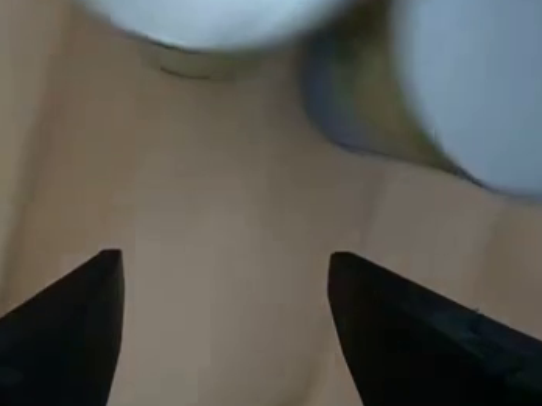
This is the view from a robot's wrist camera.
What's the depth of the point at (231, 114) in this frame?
The camera is 7.7 inches from the point at (231, 114).
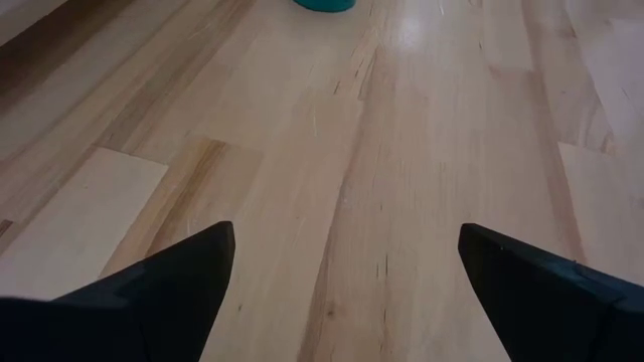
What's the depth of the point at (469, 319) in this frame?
The camera is 6.0 inches from the point at (469, 319).
